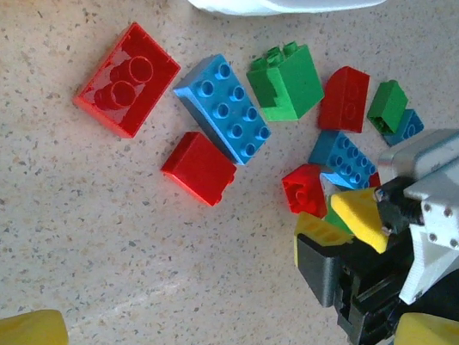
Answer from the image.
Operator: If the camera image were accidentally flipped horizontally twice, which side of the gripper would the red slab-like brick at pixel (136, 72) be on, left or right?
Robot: left
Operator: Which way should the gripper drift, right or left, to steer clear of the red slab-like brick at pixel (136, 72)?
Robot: right
